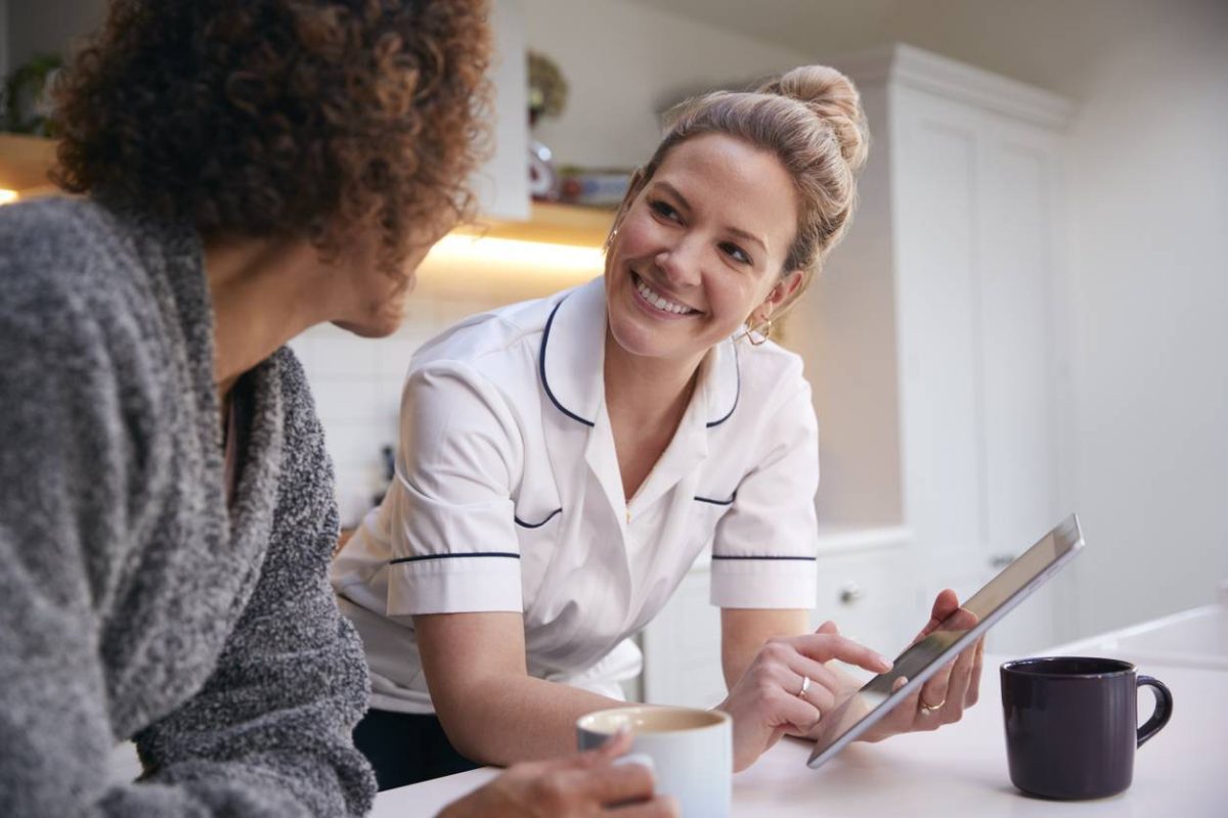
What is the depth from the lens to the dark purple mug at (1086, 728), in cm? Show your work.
Opposite edges: (1002, 713), (1172, 713)
Physical size across the view ≈ 12.6 cm
Size in pixels = 1172 − 1002 = 170 px
Focal length ≈ 1280 px
Distance from the camera = focal length × physical size ÷ size in pixels = 1280 × 12.6 ÷ 170 = 94.9 cm
